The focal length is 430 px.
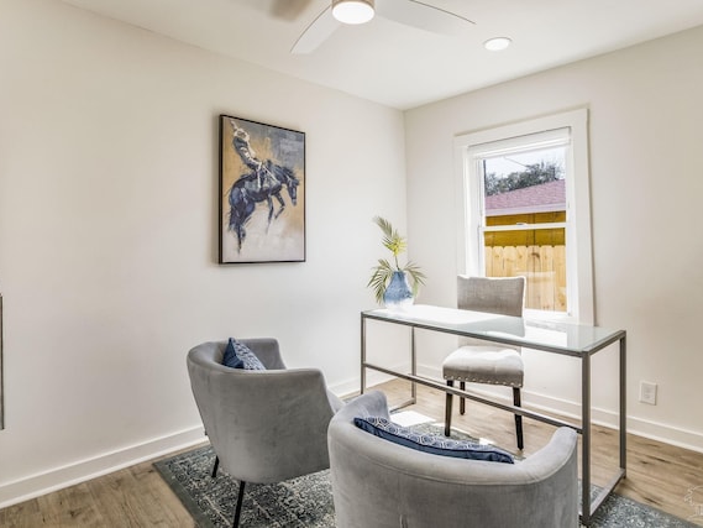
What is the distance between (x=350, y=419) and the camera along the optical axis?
1.21 metres

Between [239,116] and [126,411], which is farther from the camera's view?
[239,116]

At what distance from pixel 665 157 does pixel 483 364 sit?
5.53 ft

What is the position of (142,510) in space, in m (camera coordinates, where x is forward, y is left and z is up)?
(2.04, 0.98, -1.16)

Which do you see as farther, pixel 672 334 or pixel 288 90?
pixel 288 90

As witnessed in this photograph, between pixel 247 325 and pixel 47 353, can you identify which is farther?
pixel 247 325

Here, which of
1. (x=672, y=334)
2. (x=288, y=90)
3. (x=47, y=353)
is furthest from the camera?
(x=288, y=90)

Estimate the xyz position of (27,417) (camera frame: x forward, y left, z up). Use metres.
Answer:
(2.15, 1.60, -0.76)

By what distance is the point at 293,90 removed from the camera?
10.5ft

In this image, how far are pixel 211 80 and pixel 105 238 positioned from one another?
1196 mm

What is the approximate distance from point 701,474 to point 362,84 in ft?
10.8

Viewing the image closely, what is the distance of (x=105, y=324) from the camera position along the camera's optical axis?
93.7 inches

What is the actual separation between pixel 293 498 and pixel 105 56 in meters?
2.52

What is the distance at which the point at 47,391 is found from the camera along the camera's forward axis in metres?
2.21

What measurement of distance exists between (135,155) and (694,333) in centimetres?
344

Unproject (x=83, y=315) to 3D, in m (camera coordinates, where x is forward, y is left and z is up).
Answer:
(2.31, 1.42, -0.28)

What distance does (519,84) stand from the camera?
10.7 ft

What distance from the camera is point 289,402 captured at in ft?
5.58

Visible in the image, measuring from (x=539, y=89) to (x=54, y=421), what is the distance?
3697 millimetres

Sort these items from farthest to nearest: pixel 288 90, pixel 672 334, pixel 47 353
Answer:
pixel 288 90 → pixel 672 334 → pixel 47 353

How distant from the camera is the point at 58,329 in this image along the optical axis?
224cm

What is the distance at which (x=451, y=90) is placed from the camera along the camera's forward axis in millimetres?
3526

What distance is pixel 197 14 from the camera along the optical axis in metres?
2.33
